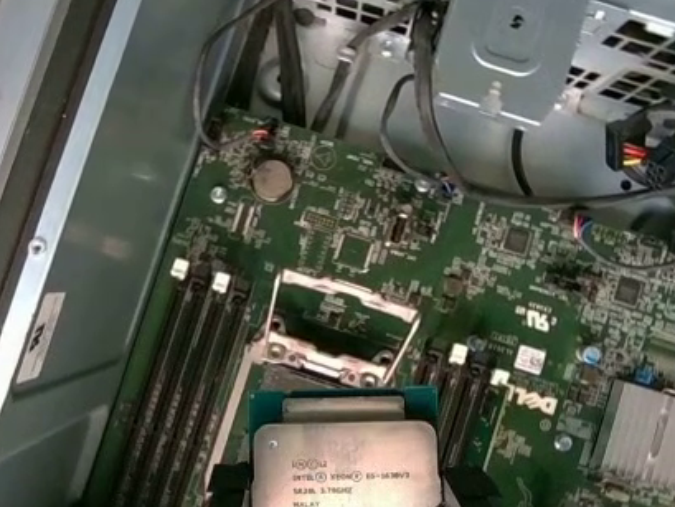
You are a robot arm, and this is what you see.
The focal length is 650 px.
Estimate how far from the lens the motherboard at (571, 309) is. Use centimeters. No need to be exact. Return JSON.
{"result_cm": 32}
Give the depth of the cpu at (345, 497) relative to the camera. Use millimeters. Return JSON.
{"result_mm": 147}
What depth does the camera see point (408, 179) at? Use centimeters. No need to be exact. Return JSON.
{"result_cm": 32}
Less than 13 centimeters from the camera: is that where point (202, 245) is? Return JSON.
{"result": false}
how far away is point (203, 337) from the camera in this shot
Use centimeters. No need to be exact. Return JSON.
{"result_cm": 31}
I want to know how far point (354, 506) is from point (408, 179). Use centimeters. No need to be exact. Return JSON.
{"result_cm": 20}
